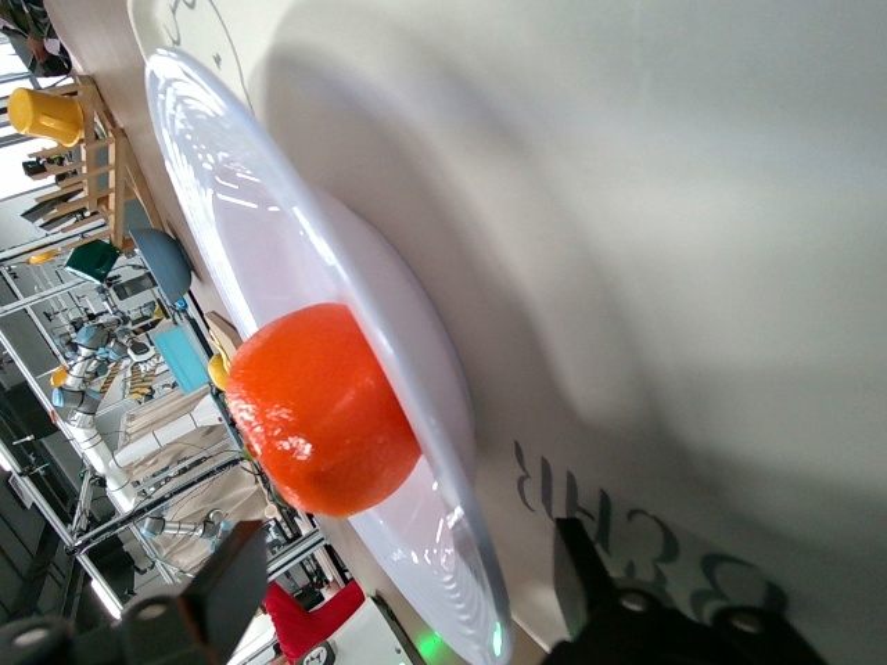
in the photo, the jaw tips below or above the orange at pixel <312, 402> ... Below.
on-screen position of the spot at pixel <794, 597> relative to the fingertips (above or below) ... Below.
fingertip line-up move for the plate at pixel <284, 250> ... 6cm to the left, 9cm up.
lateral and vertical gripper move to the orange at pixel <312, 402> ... 3cm to the left, 4cm up.
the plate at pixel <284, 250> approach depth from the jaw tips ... 8cm.
